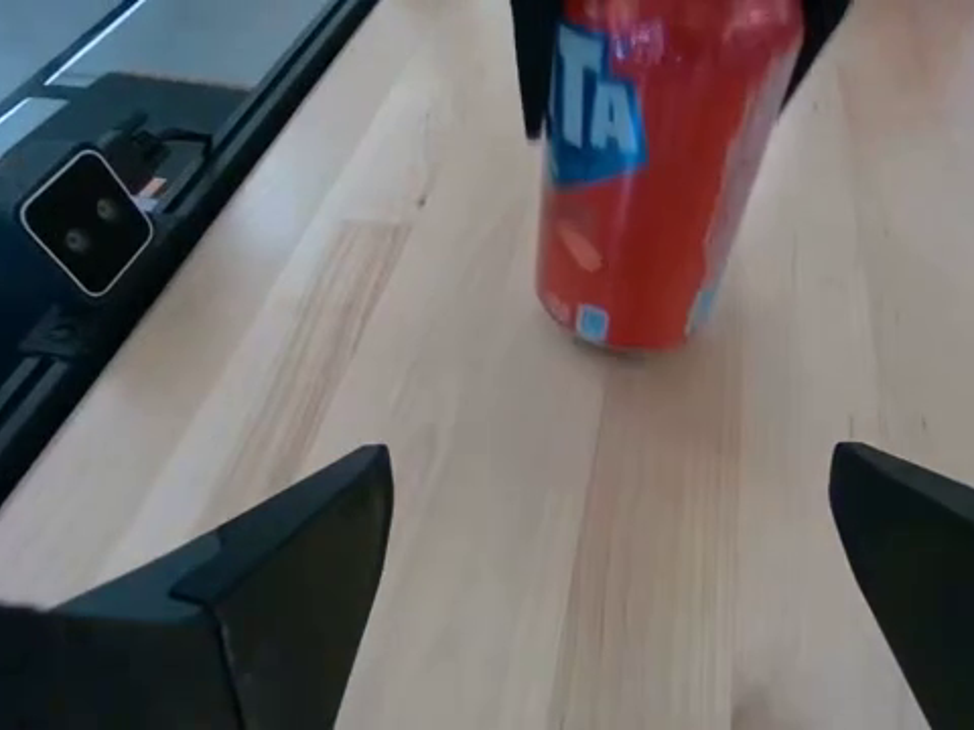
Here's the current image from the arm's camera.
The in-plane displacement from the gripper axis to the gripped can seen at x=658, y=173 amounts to 1.8 cm right and 4.2 cm up.
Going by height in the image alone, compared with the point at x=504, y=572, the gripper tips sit higher.
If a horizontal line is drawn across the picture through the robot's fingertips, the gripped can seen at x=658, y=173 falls above it.
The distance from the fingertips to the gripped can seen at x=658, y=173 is 9.7 cm.
